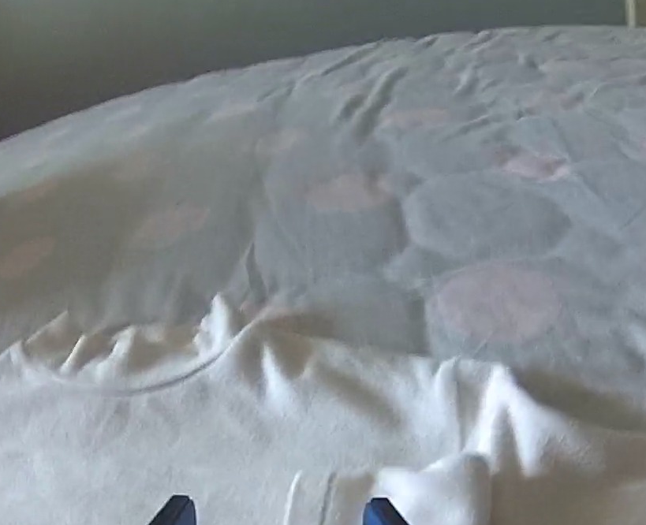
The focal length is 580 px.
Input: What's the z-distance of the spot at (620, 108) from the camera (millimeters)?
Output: 576 mm
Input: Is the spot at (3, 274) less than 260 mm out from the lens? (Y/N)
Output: N
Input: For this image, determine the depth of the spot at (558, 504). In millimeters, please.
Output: 208 mm
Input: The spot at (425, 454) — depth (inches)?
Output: 9.8 in
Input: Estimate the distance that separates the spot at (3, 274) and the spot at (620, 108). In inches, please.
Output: 25.6 in
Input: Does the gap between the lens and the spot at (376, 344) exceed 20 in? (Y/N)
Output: N
